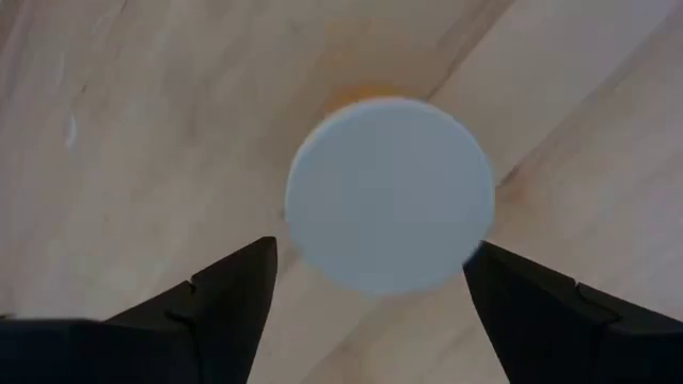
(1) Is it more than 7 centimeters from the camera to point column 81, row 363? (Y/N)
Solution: N
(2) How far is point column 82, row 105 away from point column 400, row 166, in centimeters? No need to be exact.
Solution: It's about 13 centimeters.
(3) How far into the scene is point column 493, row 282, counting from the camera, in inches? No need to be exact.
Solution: The camera is 3 inches from point column 493, row 282.
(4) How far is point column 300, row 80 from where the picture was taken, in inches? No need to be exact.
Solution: Roughly 5 inches from the viewpoint.
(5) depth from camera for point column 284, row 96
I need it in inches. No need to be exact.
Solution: Its depth is about 5 inches.
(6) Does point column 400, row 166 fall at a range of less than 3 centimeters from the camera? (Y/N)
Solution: N
